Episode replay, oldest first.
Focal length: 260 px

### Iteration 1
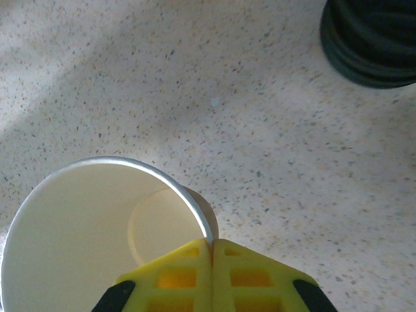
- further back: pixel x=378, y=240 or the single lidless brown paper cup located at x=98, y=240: pixel x=378, y=240
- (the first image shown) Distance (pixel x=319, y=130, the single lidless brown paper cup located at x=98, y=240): 0.17 metres
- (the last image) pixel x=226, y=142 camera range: 0.22 metres

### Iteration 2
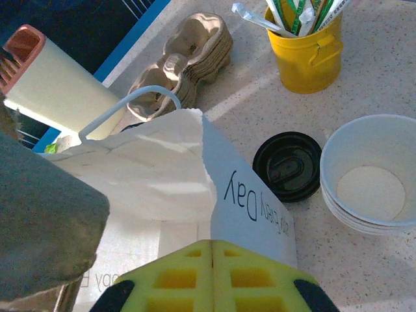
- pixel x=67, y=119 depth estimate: 0.48 metres
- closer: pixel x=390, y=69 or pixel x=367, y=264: pixel x=367, y=264
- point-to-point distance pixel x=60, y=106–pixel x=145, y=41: 0.28 metres
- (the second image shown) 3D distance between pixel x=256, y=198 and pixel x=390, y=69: 0.33 metres
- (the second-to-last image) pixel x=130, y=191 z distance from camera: 0.14 metres
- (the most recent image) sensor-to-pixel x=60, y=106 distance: 0.45 metres
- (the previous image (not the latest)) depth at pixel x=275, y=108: 0.21 metres
